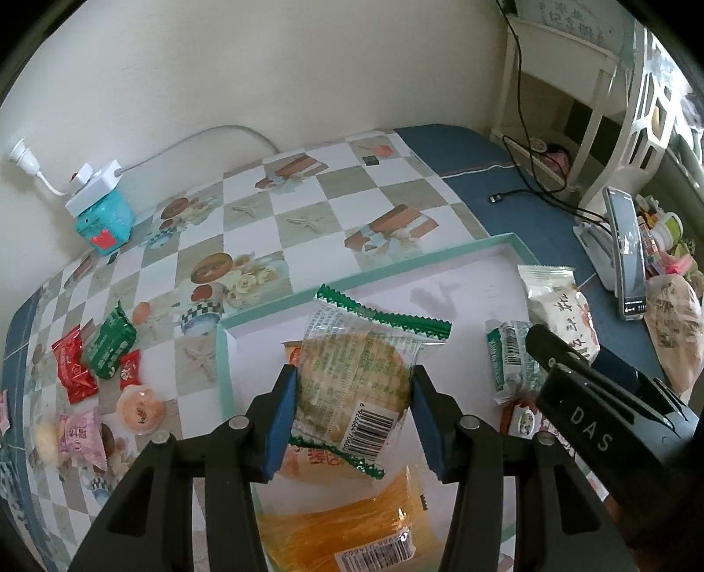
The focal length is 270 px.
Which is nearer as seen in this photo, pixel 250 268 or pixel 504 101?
pixel 250 268

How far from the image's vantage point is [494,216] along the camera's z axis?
28.9cm

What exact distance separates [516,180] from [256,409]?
44.5 centimetres

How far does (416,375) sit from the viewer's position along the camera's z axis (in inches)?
4.21

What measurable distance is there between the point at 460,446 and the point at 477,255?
21.7cm

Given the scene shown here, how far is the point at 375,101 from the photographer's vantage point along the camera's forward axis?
36.3 centimetres

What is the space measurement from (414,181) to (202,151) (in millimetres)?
324

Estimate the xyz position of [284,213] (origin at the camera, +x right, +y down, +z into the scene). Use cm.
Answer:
(-7.9, -10.6, 30.5)

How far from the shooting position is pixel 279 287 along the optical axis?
0.25m

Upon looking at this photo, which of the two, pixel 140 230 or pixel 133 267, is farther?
pixel 140 230

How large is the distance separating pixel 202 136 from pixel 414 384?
1.418ft

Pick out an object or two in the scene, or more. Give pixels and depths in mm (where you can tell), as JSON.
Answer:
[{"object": "orange-and-white pack", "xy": [293, 350]}, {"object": "checked tablecloth", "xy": [308, 220], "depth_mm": 294}, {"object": "loose candies", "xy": [106, 348]}, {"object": "clear green-edged cracker packet", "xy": [357, 374]}, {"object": "teal-rimmed tray", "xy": [440, 255], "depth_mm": 230}]

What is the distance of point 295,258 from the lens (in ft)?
0.87

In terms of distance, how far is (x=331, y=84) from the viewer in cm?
31.7

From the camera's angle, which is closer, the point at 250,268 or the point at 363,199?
the point at 250,268

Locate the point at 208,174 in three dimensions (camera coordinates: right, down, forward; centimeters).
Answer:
(-23.4, -21.1, 36.2)

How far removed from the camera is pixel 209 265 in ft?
0.89

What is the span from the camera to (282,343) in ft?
0.72
